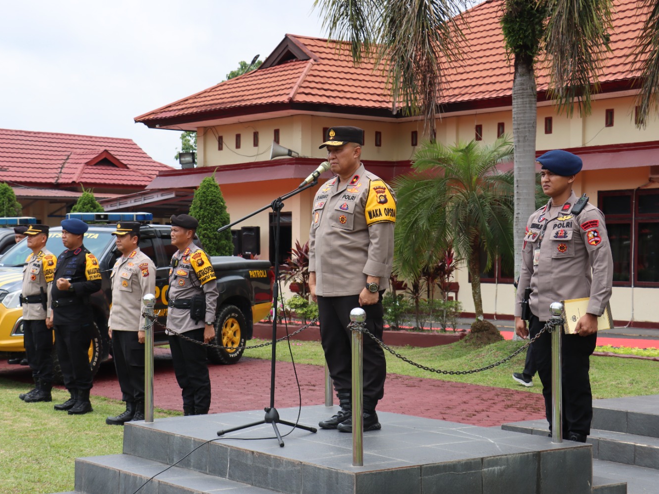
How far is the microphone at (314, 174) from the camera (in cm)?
612.9
